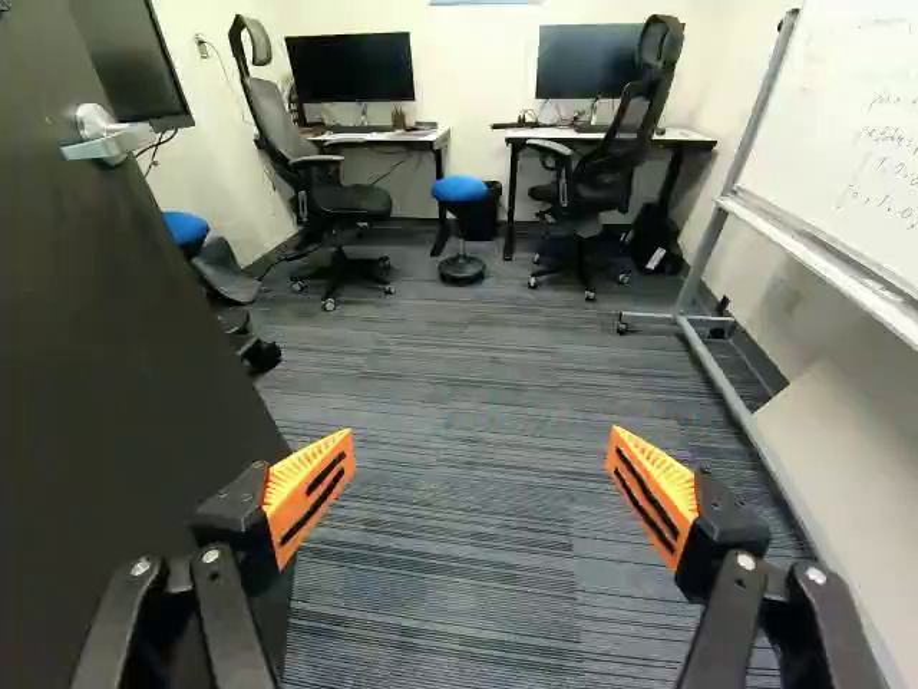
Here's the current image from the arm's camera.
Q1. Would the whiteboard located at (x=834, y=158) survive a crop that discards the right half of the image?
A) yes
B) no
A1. B) no

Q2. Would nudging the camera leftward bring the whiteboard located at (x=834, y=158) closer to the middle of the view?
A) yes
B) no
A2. B) no

